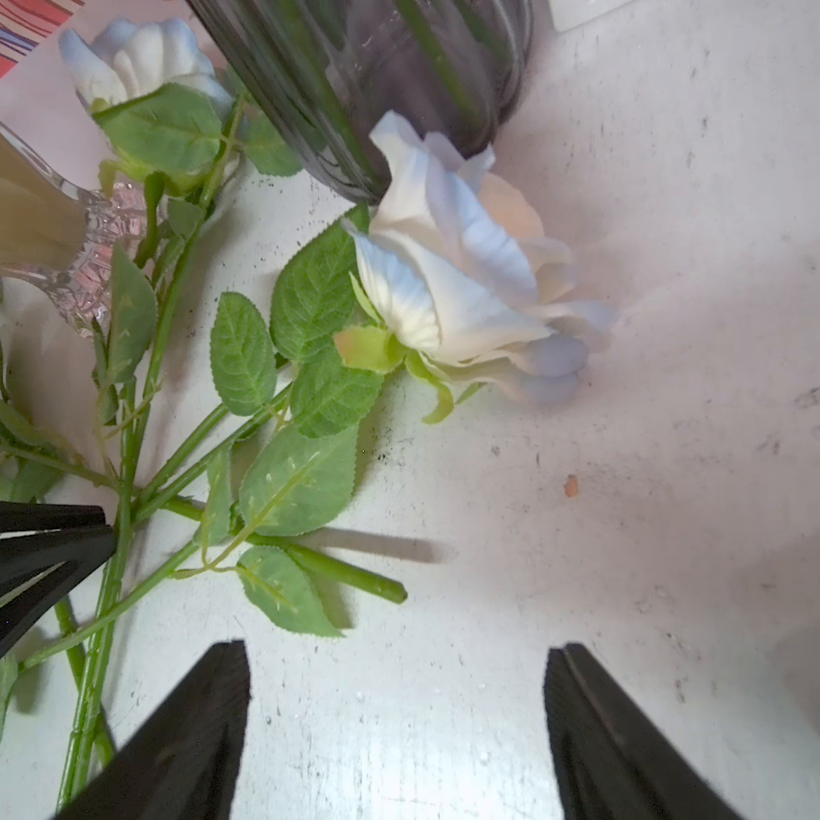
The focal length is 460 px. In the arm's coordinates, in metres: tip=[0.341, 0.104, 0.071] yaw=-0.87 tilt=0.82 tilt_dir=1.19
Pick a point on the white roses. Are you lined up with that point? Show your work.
White roses: pixel (452, 283)
Going straight down, the gripper lands at: (494, 619)
Gap right in the image ≈ 0.008 m (as if seen from straight overhead; perspective puts the point's pixel left of the landing spot)
Gap up in the image ≈ 0.084 m
Image right, in the arm's axes = (cos(yaw), sin(yaw)) = (cos(-0.87), sin(-0.87)) = (0.645, -0.764)
Image up, in the arm's axes = (-sin(yaw), cos(yaw)) = (0.764, 0.645)
Move = gap right * image right + gap up * image up = 0.008 * (0.645, -0.764) + 0.084 * (0.764, 0.645) = (0.069, 0.048) m
New position = tip + move = (0.341, 0.104) + (0.069, 0.048) = (0.410, 0.152) m
Distance to move = sqrt(0.069^2 + 0.048^2) = 0.084 m
Lined up (within 0.02 m)? 0.084 >= 0.02, so no
